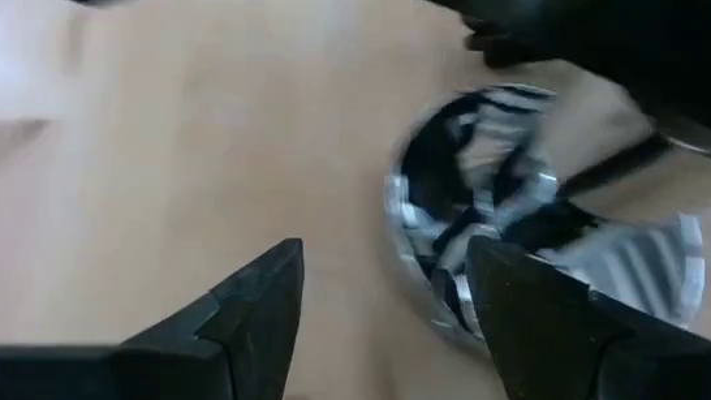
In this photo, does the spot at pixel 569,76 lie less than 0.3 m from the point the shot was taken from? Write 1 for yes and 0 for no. 1
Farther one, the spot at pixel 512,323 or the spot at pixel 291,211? spot at pixel 291,211
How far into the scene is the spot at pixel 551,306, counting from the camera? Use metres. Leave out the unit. 0.072
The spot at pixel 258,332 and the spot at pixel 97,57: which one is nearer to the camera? spot at pixel 258,332
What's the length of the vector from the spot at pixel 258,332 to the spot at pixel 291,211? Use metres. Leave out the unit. 0.078
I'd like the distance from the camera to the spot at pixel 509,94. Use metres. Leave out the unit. 0.159
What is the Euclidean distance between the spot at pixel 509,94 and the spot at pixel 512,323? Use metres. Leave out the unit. 0.101
